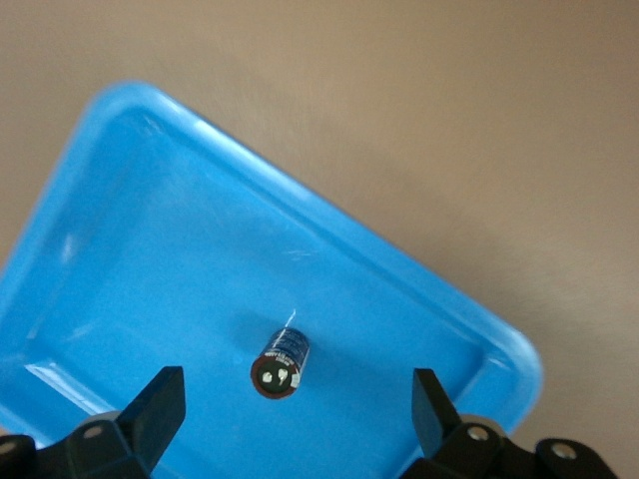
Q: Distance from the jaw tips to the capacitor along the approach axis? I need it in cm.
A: Roughly 5.8 cm
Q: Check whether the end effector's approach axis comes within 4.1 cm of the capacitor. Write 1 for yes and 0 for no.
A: 1
